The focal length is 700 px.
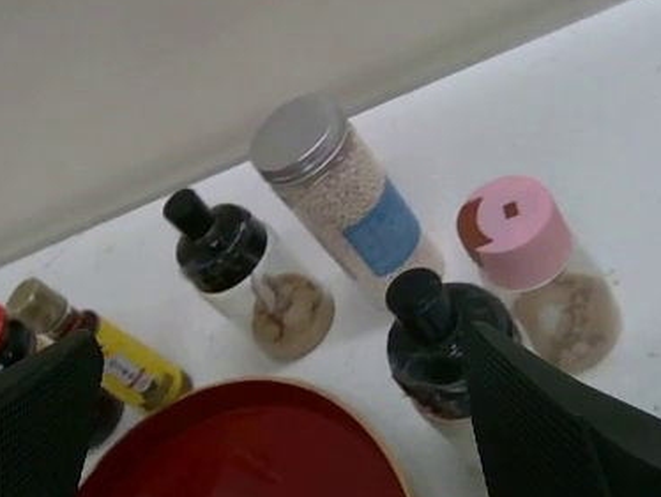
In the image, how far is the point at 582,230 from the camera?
0.434 metres

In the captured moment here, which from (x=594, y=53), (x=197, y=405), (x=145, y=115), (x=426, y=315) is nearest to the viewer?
(x=426, y=315)

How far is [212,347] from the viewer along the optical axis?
1.776 ft

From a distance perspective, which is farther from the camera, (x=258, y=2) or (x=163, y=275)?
(x=163, y=275)

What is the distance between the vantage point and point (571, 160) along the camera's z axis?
0.471 metres

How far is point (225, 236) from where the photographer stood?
0.426 metres

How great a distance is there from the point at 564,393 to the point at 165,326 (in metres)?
0.518

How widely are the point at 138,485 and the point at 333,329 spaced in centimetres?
17.9

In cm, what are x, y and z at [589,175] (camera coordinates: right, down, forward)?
(16.8, -4.7, 45.7)

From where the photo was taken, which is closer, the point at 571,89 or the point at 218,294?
the point at 218,294

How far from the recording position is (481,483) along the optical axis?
1.219 feet

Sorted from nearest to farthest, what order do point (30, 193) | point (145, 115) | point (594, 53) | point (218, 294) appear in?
1. point (218, 294)
2. point (594, 53)
3. point (145, 115)
4. point (30, 193)

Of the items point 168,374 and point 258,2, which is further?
point 258,2

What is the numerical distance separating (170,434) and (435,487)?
20.8 cm

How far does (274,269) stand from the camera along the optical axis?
0.446 m

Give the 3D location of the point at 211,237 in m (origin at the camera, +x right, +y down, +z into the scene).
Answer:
(-0.074, -0.006, 0.427)

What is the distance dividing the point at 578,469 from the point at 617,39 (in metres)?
0.502

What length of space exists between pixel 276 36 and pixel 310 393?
32.9 cm

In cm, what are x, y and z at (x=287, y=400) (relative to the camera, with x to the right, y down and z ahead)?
(-2.9, 10.1, 46.1)

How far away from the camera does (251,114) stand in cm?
68.3

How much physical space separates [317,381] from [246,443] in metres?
0.063

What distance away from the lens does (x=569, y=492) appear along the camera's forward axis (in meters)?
0.089

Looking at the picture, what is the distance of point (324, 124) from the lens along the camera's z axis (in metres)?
0.375
